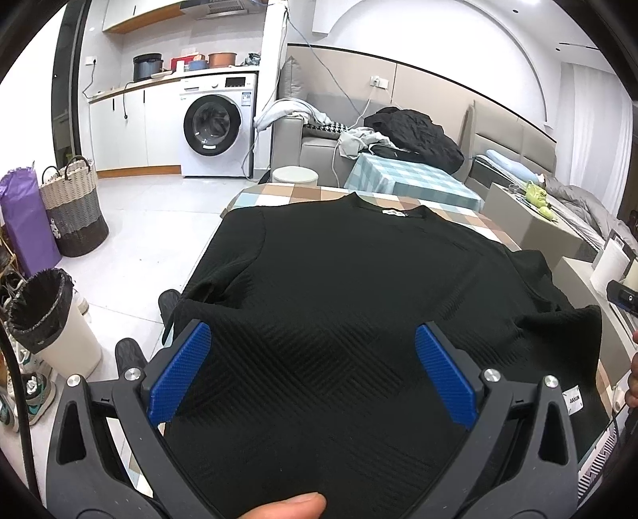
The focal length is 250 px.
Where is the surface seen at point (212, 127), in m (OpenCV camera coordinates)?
(-0.842, -1.056, 1.772)

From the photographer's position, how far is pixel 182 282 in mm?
1004

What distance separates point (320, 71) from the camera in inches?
80.18

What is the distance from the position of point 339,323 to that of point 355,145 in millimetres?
1628

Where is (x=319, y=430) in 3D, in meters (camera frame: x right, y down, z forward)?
(0.007, 0.162, 0.181)

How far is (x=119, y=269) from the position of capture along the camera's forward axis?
3.222 ft

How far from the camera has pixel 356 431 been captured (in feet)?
0.60

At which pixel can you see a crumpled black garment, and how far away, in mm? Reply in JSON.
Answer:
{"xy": [415, 134], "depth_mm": 1721}

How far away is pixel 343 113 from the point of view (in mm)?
2141

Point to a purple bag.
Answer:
(24, 224)

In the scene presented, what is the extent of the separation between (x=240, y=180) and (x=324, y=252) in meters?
1.87

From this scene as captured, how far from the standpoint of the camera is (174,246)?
1200 millimetres

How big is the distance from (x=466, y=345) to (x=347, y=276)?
7.27 inches

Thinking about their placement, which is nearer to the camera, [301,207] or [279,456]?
[279,456]

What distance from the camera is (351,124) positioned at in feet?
7.06

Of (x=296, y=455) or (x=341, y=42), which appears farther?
(x=341, y=42)

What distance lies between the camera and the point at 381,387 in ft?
0.71

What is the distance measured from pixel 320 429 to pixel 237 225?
0.33m

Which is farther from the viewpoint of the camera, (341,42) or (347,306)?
(341,42)
